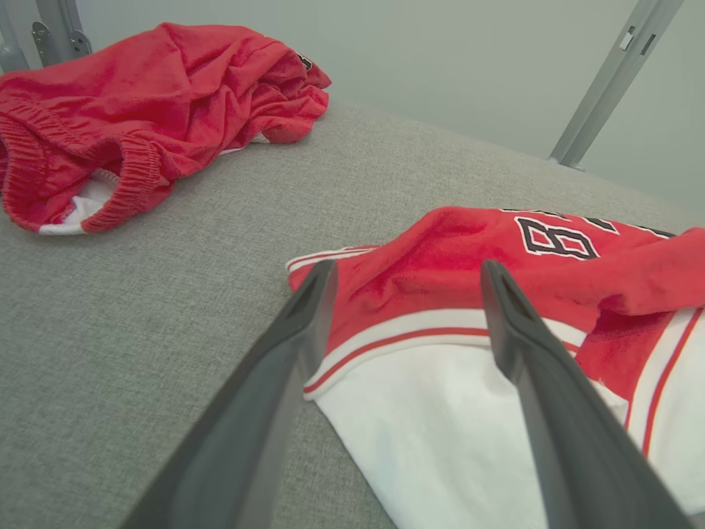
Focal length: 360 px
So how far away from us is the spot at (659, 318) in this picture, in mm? 182
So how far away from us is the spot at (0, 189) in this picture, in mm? 215
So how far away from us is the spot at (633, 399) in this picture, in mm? 167
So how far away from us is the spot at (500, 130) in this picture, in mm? 674
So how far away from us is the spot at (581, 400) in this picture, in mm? 62
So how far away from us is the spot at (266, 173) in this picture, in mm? 262
